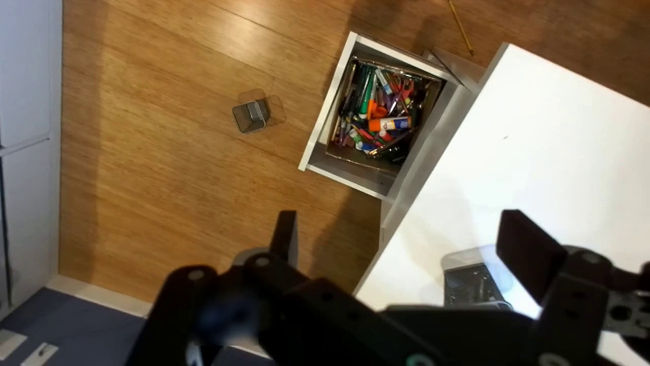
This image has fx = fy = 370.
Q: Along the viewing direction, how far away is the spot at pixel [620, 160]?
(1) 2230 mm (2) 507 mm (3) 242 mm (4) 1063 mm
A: 2
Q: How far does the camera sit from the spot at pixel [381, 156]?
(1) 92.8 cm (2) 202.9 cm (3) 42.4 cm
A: 1
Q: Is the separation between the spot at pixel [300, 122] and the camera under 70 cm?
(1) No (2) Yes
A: 1
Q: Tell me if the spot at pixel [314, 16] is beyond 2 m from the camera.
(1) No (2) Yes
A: 1
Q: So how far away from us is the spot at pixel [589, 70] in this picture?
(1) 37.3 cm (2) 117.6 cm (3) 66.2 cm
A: 2
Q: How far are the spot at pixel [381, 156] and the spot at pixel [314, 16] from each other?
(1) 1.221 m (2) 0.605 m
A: 2
